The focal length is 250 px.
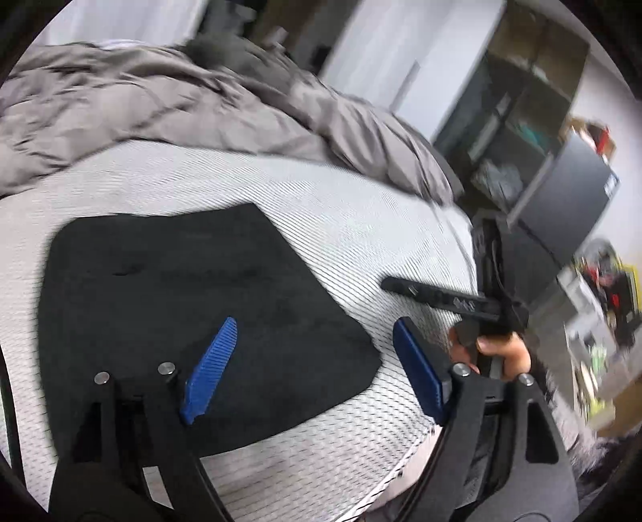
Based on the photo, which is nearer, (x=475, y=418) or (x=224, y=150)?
(x=475, y=418)

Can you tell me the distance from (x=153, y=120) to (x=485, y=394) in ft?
2.300

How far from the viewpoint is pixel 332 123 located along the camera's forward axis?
68.8 cm

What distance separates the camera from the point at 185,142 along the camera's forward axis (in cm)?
51.4

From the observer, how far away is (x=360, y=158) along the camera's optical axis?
71.5 centimetres

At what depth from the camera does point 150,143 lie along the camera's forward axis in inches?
18.31

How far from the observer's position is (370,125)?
2.319ft

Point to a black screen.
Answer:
(573, 188)

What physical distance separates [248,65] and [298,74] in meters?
0.197

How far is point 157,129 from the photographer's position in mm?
453

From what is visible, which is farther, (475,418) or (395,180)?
(395,180)

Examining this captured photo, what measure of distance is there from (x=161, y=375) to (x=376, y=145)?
795mm

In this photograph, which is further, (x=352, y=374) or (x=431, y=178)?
(x=431, y=178)

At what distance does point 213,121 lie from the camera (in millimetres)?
560

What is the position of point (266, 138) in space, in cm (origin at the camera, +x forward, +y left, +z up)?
(62.2, 12.9, 32.4)

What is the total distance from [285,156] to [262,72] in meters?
0.369

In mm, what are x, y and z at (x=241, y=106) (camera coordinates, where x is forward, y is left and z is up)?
(598, 205, 430)

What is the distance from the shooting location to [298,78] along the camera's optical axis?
2.431ft

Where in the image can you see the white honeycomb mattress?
(361, 224)

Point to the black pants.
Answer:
(192, 289)
